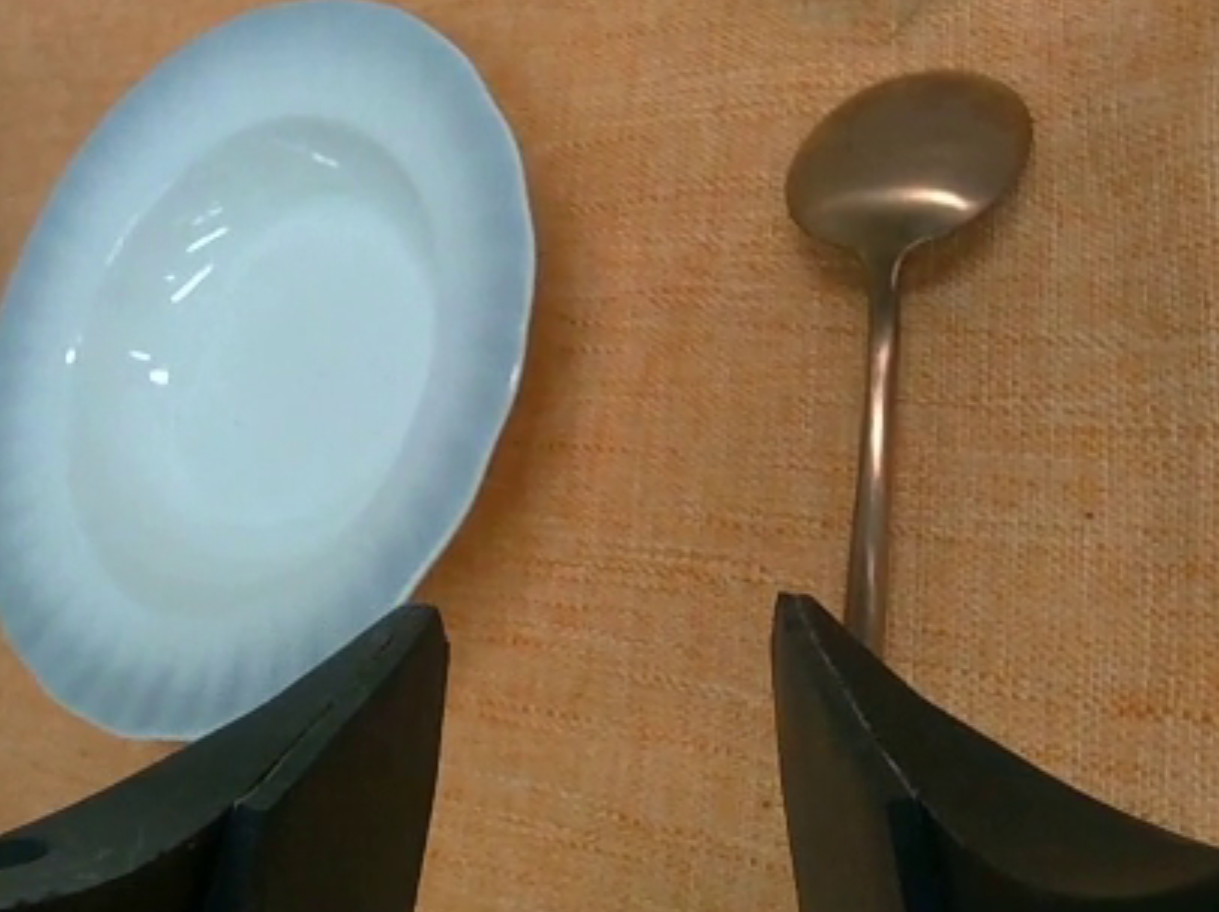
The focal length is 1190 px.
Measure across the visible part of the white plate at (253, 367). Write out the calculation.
Physical span ≈ 17.8 cm
Opposite edges: (110, 728), (391, 10)
Apparent span = √((391 − 110)² + (728 − 10)²) = 771 px
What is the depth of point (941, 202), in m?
0.222
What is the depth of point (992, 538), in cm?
21.8
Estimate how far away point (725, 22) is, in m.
0.273
